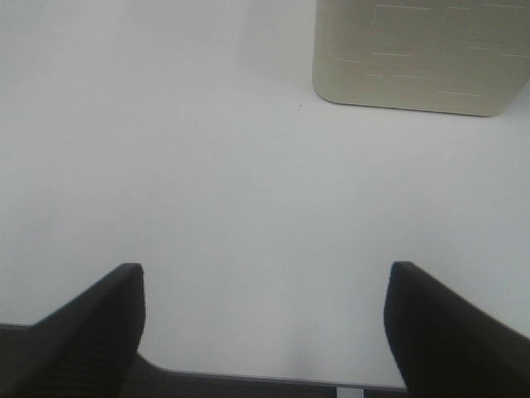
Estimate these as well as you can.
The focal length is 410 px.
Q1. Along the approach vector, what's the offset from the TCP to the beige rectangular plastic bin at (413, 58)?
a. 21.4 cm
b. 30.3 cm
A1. b

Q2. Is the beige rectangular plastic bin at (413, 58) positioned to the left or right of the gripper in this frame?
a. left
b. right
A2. b

